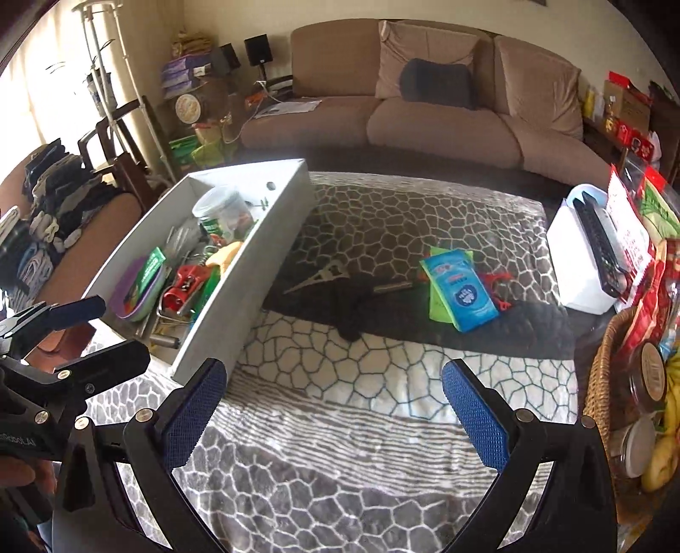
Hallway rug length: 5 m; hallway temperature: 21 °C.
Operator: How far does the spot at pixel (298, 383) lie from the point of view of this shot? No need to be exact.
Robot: 29 centimeters.
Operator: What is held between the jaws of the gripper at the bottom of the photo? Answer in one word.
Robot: Nothing
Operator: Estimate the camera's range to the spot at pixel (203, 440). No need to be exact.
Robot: 25 centimeters.
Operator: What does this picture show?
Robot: A living room with a brown sofa and a table covered by a patterned cloth, holding a white box of assorted items, a blue packet and a basket, with black gripper jaws in the foreground.
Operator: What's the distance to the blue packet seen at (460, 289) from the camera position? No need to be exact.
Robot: 33 centimeters.
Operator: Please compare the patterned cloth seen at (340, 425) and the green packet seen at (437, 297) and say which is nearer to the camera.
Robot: The patterned cloth.
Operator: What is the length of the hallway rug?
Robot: 5 m
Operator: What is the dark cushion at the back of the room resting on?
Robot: The dark cushion is resting on the brown sofa.
